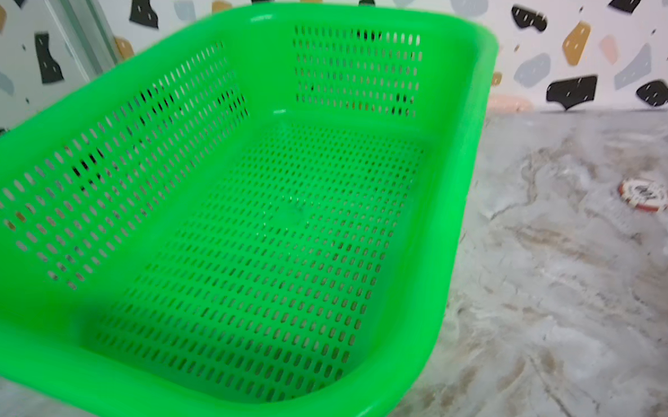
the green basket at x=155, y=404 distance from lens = 116 mm
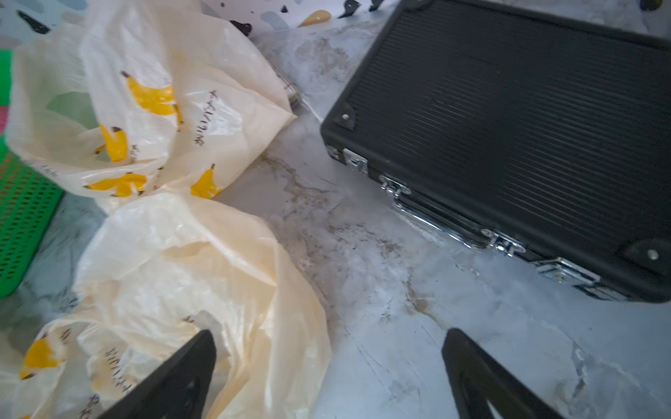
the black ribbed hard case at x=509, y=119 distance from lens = 206 mm
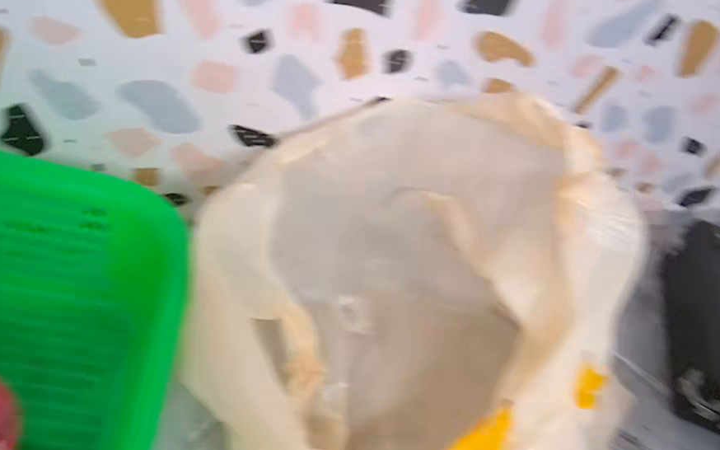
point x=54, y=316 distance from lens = 392 mm
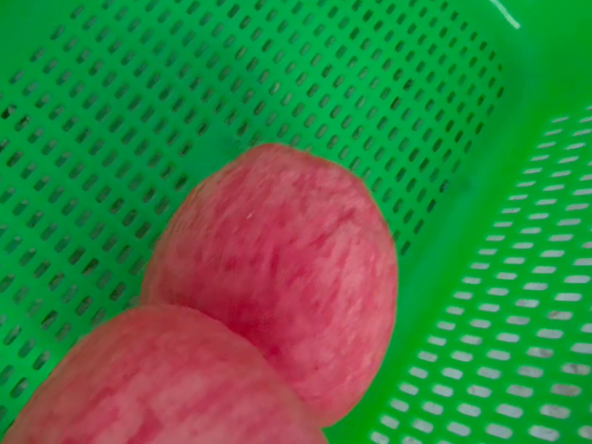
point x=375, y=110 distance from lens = 239 mm
